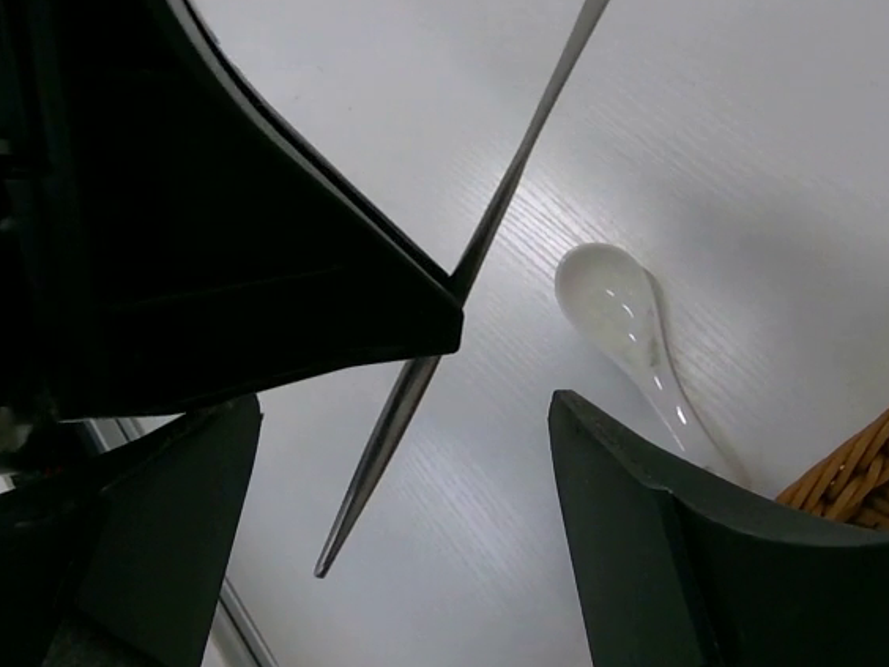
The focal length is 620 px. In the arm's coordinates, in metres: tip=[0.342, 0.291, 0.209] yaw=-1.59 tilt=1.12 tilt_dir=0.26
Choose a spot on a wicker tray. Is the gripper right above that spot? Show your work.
Wicker tray: pixel (861, 484)
Spot straight below the gripper: (598, 418)
Offset right in the image ≈ 0.102 m
Offset up in the image ≈ -0.025 m
Image right, in the arm's axes = (cos(yaw), sin(yaw)) = (cos(-1.59), sin(-1.59)) = (-0.019, -1.000)
Image up, in the arm's axes = (-sin(yaw), cos(yaw)) = (1.000, -0.019)
Move = offset right * image right + offset up * image up = 0.102 * (-0.019, -1.000) + (-0.025) * (1.000, -0.019) = (-0.027, -0.102) m
Target = tip + move = (0.342, 0.291) + (-0.027, -0.102) = (0.315, 0.189) m
Length of the move = sqrt((-0.027)^2 + (-0.102)^2) = 0.106 m
Lined up (within 0.02 m)? 0.106 >= 0.02, so no
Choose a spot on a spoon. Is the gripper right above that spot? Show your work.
Spoon: pixel (606, 295)
Spot straight below the gripper: (598, 418)
Offset right in the image ≈ 0.010 m
Offset up in the image ≈ 0.058 m
Image right, in the arm's axes = (cos(yaw), sin(yaw)) = (cos(-1.59), sin(-1.59)) = (-0.019, -1.000)
Image up, in the arm's axes = (-sin(yaw), cos(yaw)) = (1.000, -0.019)
Move = offset right * image right + offset up * image up = 0.010 * (-0.019, -1.000) + 0.058 * (1.000, -0.019) = (0.058, -0.011) m
Target = tip + move = (0.342, 0.291) + (0.058, -0.011) = (0.400, 0.280) m
Length of the move = sqrt(0.058^2 + (-0.011)^2) = 0.059 m
Lined up (within 0.02 m)? 0.059 >= 0.02, so no
